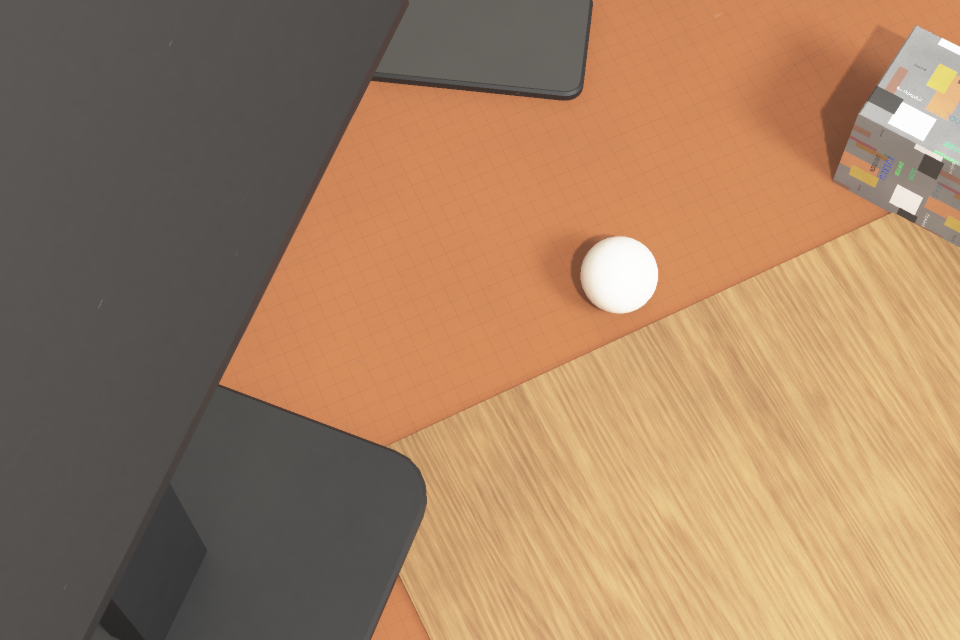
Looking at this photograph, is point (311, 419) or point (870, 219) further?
point (870, 219)

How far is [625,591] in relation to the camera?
0.793 meters

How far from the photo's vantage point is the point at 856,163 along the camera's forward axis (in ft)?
2.830

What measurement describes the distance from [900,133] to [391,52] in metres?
0.287

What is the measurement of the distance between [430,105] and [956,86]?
0.285 meters

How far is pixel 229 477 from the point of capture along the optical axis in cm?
80.8

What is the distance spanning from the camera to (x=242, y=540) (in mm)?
795

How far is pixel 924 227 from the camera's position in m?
0.874

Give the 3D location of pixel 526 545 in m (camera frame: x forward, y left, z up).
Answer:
(0.803, -0.023, -0.112)

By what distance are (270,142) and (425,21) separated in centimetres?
30.7

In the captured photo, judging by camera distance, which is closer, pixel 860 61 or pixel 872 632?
pixel 872 632

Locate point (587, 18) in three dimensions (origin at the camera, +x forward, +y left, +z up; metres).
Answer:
(0.927, -0.062, 0.173)

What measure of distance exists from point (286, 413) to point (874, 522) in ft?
0.984

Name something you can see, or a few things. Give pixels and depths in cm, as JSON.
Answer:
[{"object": "ball", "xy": [619, 274], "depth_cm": 82.5}]

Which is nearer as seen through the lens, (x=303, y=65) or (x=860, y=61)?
(x=303, y=65)

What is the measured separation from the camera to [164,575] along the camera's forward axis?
73.9 cm

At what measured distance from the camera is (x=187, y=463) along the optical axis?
81.2 cm

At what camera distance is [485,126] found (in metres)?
0.907
